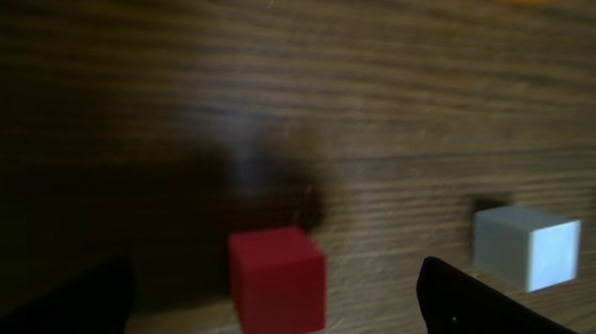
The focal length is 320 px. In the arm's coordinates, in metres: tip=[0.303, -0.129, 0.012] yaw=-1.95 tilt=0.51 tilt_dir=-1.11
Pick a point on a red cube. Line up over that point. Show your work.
Red cube: at (276, 278)
Going straight down, the gripper lands at: (273, 276)
Offset right in the image ~ 0.000 m
Offset up in the image ~ 0.001 m
Image right, in the arm's axes = (cos(yaw), sin(yaw)) = (cos(-1.95), sin(-1.95)) = (-0.370, -0.929)
Image up, in the arm's axes = (-sin(yaw), cos(yaw)) = (0.929, -0.370)
Move = offset right * image right + offset up * image up = 0.000 * (-0.370, -0.929) + 0.001 * (0.929, -0.370) = (0.001, 0.000) m
Target = tip + move = (0.303, -0.129) + (0.001, 0.000) = (0.304, -0.129) m
Distance to move = sqrt(0.001**2 + 0.000**2) = 0.001 m
Lined up before the move (within 0.02 m)? 0.001 < 0.02, so yes
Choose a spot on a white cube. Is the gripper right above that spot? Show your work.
White cube: at (527, 246)
Going straight down, the gripper lands at: (273, 276)
Offset right in the image ~ 0.104 m
Offset up in the image ~ -0.002 m
Image right, in the arm's axes = (cos(yaw), sin(yaw)) = (cos(-1.95), sin(-1.95)) = (-0.370, -0.929)
Image up, in the arm's axes = (-sin(yaw), cos(yaw)) = (0.929, -0.370)
Move = offset right * image right + offset up * image up = 0.104 * (-0.370, -0.929) + (-0.002) * (0.929, -0.370) = (-0.040, -0.096) m
Target = tip + move = (0.303, -0.129) + (-0.040, -0.096) = (0.263, -0.225) m
Distance to move = sqrt((-0.040)**2 + (-0.096)**2) = 0.104 m
Lined up (within 0.02 m)? 0.104 >= 0.02, so no
